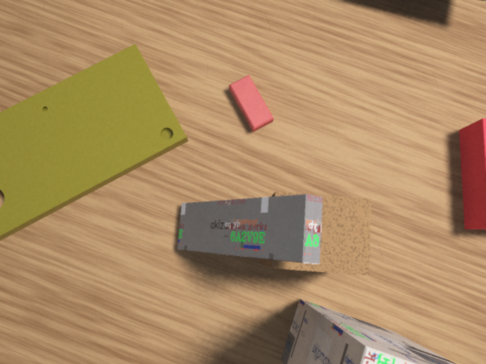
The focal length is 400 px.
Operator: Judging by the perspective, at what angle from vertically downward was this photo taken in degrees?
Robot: 9
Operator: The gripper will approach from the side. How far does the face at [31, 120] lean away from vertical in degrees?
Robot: 90
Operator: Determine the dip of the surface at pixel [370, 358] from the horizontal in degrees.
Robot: 0
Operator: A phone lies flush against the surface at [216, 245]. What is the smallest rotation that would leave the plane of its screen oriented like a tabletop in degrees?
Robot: 53
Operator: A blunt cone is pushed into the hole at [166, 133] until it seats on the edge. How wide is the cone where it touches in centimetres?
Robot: 1.2
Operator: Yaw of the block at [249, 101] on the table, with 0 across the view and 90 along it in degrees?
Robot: 62
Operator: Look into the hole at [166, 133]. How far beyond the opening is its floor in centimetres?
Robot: 0.6
